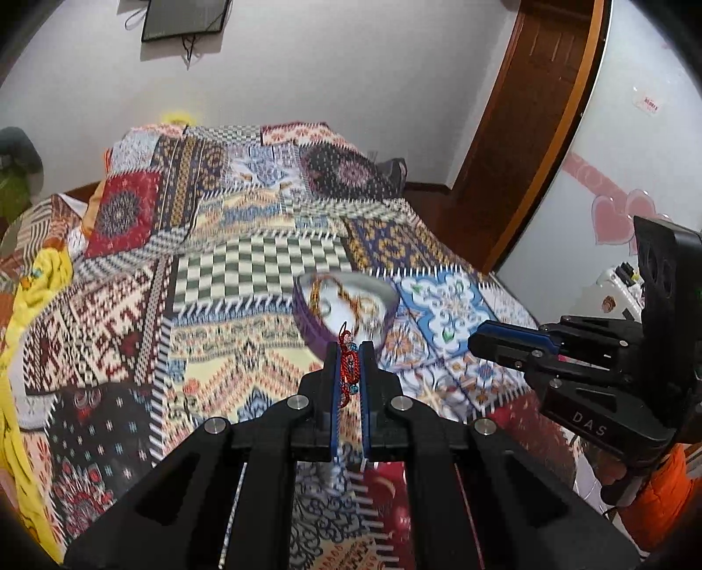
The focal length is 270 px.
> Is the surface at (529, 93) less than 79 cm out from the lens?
No
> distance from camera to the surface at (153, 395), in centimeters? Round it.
15 cm
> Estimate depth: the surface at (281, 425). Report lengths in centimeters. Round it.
7 cm
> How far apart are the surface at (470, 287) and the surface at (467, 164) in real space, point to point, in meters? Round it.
1.98 m
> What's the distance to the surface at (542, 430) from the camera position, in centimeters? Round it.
17 cm
